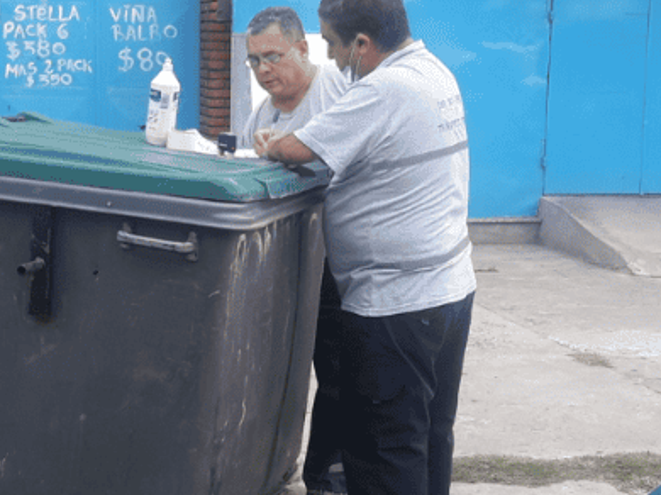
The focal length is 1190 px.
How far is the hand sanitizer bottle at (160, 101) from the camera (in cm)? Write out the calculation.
Opposite edges: (168, 56), (157, 146)
Real span ≈ 27.9 cm
Span in the image = √((168 - 157)² + (146 - 56)²) = 91 px
Depth = focal length · real span / span in the image = 1190 · 27.9 / 91 = 364.8 cm
